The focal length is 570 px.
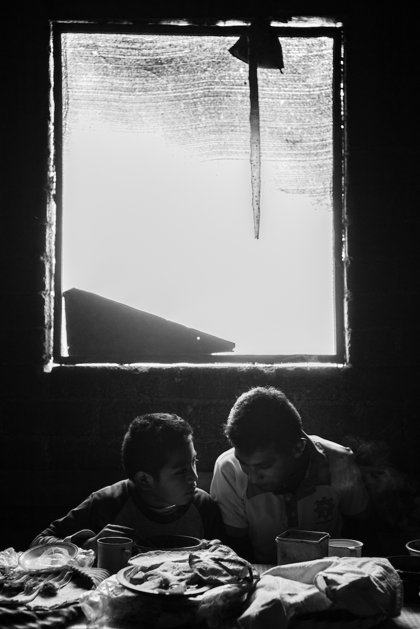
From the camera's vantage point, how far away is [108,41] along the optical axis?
9.43 feet

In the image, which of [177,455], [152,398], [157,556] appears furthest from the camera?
[152,398]

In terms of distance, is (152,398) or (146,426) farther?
(152,398)

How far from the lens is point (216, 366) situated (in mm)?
2688

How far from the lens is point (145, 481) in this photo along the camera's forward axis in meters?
2.09

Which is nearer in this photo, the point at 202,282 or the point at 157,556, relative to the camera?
the point at 157,556

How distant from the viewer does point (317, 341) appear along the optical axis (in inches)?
109

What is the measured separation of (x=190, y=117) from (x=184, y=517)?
1903 millimetres

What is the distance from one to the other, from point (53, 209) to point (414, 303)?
5.89ft

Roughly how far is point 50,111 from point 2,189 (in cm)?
46

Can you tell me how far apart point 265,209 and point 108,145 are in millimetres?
849

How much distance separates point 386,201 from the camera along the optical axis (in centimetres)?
268

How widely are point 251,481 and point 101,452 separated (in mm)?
928

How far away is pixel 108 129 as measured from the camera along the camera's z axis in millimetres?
2865

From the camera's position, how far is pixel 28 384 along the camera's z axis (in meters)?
2.68

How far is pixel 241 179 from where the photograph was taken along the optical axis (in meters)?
2.86

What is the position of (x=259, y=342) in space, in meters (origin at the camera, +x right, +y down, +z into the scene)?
(0.24, 0.14, 2.78)

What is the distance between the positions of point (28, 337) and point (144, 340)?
55 centimetres

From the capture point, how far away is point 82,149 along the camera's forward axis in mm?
2854

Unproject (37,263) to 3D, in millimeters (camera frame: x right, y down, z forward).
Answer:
(-825, -246, 2717)

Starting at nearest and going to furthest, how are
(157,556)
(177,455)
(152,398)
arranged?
(157,556) < (177,455) < (152,398)

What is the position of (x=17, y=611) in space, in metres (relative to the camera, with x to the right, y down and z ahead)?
(-0.43, 0.67, 1.28)
